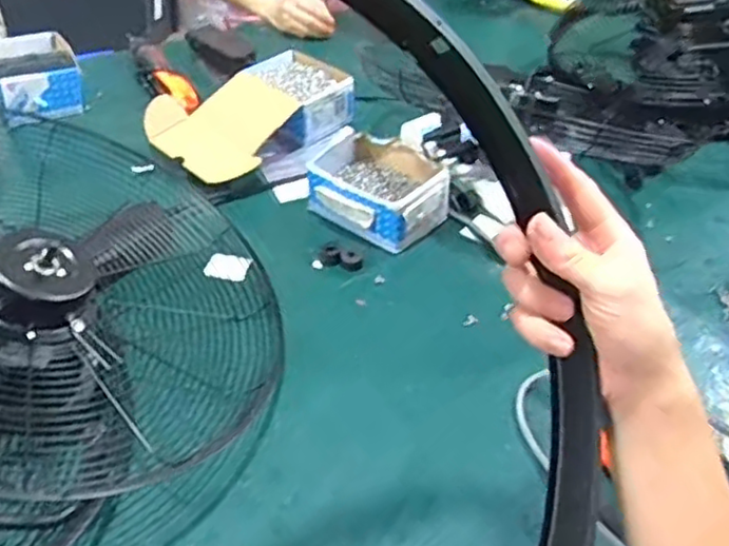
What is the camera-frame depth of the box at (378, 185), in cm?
88.4
